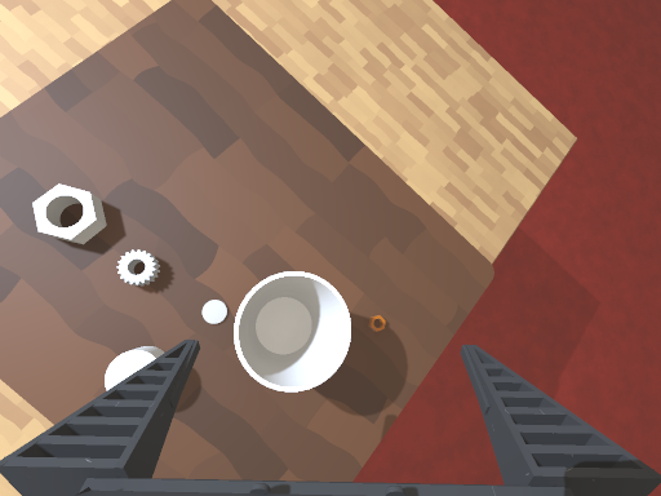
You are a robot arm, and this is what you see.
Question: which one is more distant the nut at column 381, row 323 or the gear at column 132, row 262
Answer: nut

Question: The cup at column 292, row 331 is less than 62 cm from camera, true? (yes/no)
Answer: yes

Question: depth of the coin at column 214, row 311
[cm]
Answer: 29.1

